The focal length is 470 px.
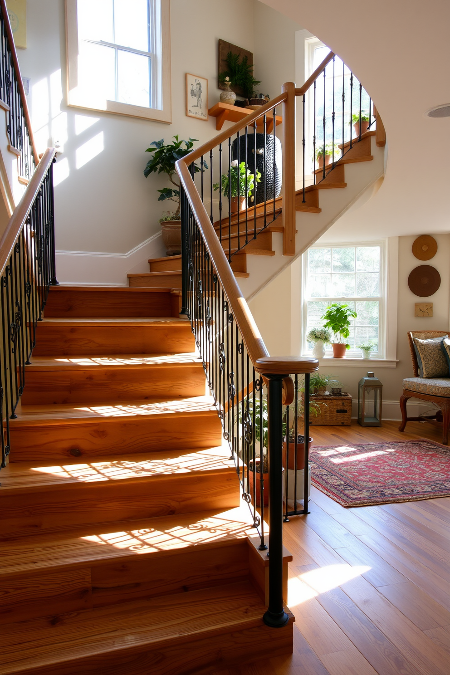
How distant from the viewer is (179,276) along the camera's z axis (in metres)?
3.78

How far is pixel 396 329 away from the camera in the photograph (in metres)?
5.94

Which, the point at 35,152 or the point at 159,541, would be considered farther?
the point at 35,152

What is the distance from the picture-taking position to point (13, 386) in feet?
10.9

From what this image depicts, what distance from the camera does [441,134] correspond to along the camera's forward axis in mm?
2816

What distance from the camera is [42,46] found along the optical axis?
4355mm

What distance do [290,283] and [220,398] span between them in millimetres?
3676

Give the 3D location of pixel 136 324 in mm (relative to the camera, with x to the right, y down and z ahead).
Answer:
(-557, -82, 2943)

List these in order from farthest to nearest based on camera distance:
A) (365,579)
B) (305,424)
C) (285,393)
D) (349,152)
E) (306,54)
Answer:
(306,54)
(349,152)
(305,424)
(365,579)
(285,393)

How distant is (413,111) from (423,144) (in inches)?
18.7

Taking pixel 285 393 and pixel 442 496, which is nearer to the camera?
pixel 285 393

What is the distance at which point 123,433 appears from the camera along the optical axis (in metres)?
2.26

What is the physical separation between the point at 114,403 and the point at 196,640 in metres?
1.25

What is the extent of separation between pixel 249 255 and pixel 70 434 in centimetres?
193

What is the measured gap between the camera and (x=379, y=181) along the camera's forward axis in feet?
12.5

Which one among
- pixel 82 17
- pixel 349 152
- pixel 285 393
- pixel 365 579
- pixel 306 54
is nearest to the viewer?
pixel 285 393

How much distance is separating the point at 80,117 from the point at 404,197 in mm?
3167

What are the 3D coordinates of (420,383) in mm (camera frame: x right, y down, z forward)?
(2119, 500, 5055)

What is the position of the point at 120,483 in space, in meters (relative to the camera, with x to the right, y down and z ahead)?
(-0.43, 0.61, 1.94)

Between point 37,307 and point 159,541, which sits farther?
point 37,307

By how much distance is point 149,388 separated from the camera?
8.63ft

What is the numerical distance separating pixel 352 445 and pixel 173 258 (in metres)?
2.59

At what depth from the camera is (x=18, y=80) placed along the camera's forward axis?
349 centimetres
